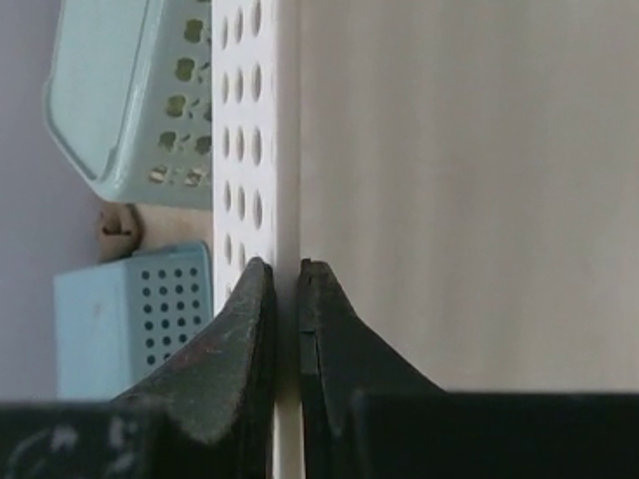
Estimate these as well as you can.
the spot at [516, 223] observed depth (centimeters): 23.4
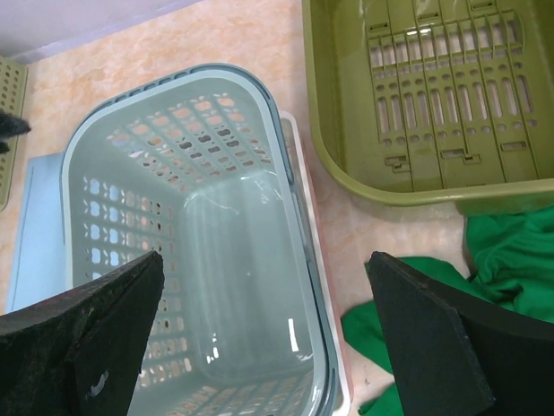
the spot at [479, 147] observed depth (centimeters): 40.2
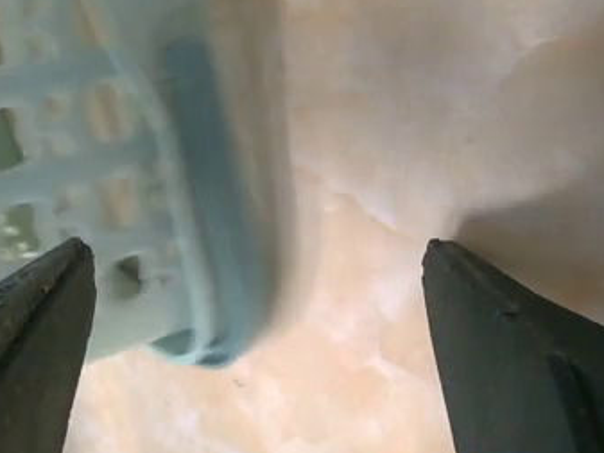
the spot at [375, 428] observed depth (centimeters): 19.0
